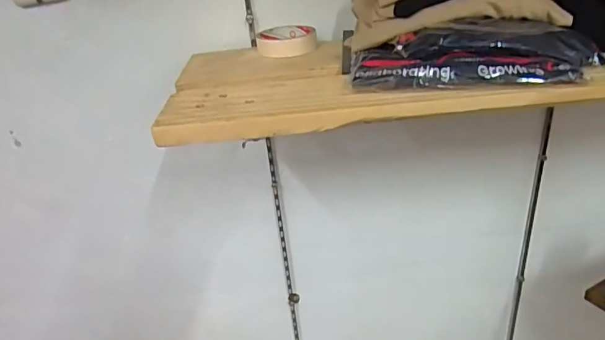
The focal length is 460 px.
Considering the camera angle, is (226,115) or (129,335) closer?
(226,115)

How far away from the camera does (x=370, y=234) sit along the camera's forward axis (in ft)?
3.350

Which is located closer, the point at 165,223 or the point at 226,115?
the point at 226,115

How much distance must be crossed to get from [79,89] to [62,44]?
7.5 centimetres

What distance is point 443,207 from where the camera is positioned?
0.985m

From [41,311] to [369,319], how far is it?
2.516 feet

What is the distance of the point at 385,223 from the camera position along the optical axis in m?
1.011

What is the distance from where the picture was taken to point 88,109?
0.770 m

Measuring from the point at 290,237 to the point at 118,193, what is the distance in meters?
0.350

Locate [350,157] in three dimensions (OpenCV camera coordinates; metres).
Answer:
(0.096, -0.025, 0.909)

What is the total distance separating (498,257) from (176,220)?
699mm

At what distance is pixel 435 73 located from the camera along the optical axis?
1.517 feet

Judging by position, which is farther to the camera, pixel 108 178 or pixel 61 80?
pixel 108 178

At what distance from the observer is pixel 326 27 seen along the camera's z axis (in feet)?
2.395

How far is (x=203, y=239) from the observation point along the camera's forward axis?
93.9cm

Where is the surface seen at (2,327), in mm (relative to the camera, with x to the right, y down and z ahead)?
(-693, 363, 1053)

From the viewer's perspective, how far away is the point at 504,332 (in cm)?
108.6

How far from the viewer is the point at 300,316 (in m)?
1.055

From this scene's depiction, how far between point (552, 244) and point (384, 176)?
0.391 metres

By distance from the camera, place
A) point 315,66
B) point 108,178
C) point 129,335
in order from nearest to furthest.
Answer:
1. point 315,66
2. point 108,178
3. point 129,335

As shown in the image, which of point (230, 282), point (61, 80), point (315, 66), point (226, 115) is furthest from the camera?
point (230, 282)

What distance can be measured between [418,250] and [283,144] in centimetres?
43.4

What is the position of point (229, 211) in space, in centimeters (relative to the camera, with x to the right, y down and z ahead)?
(-14.4, 8.2, 89.3)
